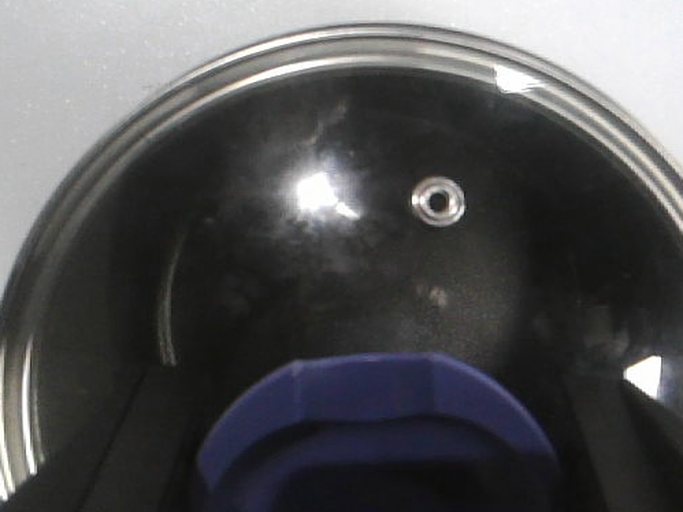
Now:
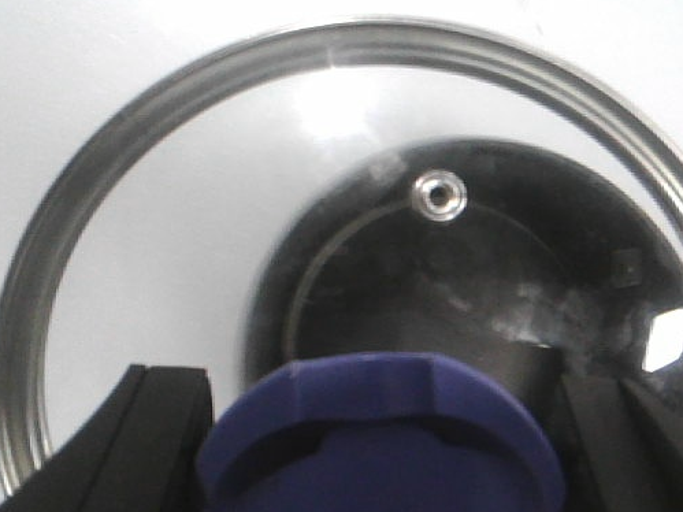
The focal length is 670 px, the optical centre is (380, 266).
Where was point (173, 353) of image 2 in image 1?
hidden
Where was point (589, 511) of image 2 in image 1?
on the gripper
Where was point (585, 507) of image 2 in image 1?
on the gripper
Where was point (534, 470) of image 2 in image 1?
on the gripper
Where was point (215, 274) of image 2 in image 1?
hidden
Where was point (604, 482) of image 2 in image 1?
on the gripper
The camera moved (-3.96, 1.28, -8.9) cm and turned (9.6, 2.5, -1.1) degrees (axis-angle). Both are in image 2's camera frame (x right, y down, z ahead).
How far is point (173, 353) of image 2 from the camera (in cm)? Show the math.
In image 1: hidden, so can't triangulate
Estimated depth ≈ 31.7 cm
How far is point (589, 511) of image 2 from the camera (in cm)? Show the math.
In image 1: it moves with the camera, so can't triangulate
Estimated depth ≈ 8.8 cm
